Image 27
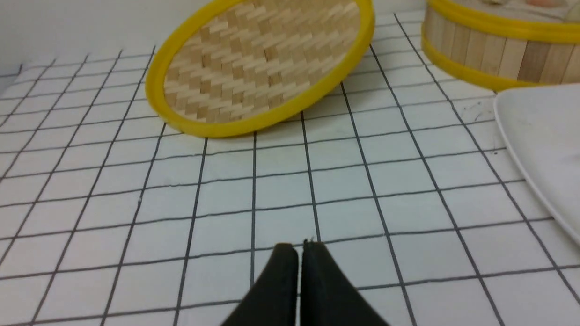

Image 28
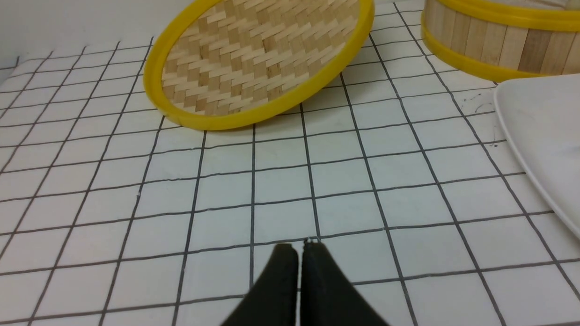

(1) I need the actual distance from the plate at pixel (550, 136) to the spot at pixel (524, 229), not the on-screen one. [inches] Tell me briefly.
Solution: Straight line: 4.1 inches.
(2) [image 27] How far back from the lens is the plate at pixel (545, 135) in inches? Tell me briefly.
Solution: About 14.0 inches from the camera.
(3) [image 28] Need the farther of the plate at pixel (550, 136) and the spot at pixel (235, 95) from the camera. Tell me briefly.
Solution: The spot at pixel (235, 95).
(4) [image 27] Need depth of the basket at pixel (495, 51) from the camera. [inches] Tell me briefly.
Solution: 16.0 inches, roughly.
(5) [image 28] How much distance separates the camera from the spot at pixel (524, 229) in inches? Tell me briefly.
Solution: Roughly 11.4 inches from the viewpoint.
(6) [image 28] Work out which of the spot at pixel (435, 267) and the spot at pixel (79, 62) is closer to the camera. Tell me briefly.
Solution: The spot at pixel (435, 267) sits closer.
